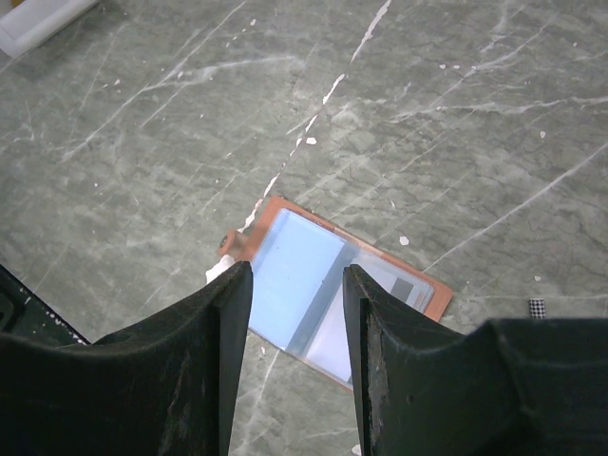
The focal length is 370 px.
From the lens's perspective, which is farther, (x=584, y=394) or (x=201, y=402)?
(x=201, y=402)

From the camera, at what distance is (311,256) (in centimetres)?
28.9

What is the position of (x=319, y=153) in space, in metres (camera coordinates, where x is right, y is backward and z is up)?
(0.007, -0.311, 0.060)

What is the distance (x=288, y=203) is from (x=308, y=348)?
114 millimetres

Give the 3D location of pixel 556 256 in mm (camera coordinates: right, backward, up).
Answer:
(177, -267, -23)

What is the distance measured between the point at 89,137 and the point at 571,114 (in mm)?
417

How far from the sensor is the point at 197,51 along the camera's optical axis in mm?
346

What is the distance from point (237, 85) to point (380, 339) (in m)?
0.305

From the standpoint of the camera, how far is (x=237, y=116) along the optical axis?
1.081 ft

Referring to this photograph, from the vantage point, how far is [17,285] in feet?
1.149

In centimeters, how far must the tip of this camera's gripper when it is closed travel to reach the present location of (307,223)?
14.7

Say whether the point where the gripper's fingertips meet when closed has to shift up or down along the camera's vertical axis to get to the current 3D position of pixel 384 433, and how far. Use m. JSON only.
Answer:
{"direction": "down", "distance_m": 0.028}

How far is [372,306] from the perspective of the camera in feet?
0.316

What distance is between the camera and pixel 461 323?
273 mm

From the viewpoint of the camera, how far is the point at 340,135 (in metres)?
0.309

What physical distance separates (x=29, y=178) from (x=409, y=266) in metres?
0.370

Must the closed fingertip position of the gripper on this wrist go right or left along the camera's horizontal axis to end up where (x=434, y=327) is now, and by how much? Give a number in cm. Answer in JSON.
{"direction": "right", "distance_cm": 3.0}

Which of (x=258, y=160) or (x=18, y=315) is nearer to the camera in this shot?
(x=258, y=160)

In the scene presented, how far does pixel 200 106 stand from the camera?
1.108 ft

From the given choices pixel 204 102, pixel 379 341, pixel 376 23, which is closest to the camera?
pixel 379 341

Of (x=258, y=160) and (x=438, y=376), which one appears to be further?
(x=258, y=160)

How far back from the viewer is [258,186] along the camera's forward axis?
0.317 m

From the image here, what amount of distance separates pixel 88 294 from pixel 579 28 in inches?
18.26

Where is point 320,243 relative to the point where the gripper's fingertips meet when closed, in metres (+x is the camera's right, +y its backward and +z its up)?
(0.010, -0.140, 0.003)

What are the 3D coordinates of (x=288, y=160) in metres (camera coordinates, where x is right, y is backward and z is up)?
(-0.019, -0.315, 0.055)

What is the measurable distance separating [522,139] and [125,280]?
34.8 cm

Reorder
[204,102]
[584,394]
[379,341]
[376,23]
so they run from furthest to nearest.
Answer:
[204,102] → [376,23] → [379,341] → [584,394]
